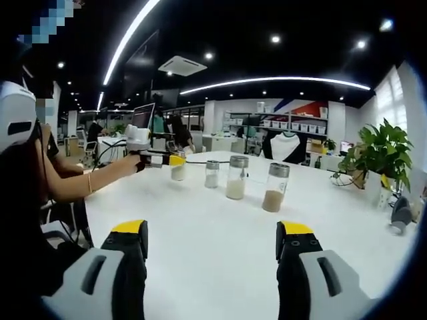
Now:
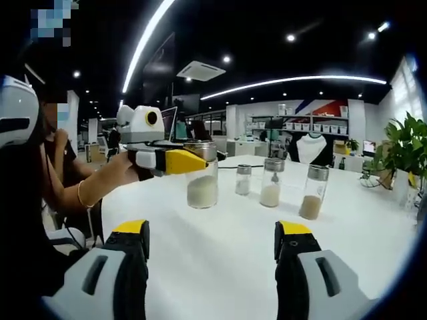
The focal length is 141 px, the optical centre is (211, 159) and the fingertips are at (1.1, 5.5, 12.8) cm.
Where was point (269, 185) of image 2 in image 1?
[234, 180]
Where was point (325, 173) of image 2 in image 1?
[285, 170]
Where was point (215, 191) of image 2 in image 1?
[185, 184]
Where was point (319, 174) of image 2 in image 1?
[279, 171]
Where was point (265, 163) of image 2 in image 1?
[231, 160]
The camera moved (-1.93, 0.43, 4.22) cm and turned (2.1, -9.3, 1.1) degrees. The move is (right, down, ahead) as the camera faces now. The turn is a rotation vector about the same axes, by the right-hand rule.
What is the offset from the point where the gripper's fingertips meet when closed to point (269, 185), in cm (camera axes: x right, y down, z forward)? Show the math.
In image 1: (234, 180)
Lens distortion: too large to triangulate
Estimated depth: about 32.8 cm
Right of the camera: about 14.5 cm
Down from the camera: about 6.5 cm
Offset = (right, down, depth) - fingertips = (14.5, 6.5, 32.8) - (1.1, 5.5, 12.8) = (13.4, 1.0, 20.0) cm
Would closing now pinch that exact spot? no
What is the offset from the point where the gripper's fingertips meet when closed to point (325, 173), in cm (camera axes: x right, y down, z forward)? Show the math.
In image 1: (285, 170)
Lens distortion: too large to triangulate
Estimated depth: about 22.9 cm
Right of the camera: about 24.3 cm
Down from the camera: about 2.8 cm
Offset = (right, down, depth) - fingertips = (24.3, 2.8, 22.9) - (1.1, 5.5, 12.8) = (23.2, -2.7, 10.1) cm
Would closing now pinch that exact spot? no
